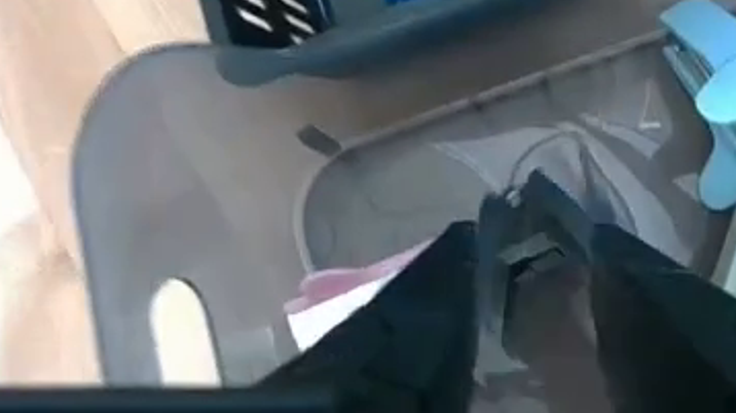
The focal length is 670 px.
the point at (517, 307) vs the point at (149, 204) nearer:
The point at (149, 204)
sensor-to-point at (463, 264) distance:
0.088 metres
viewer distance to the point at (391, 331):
0.070 metres
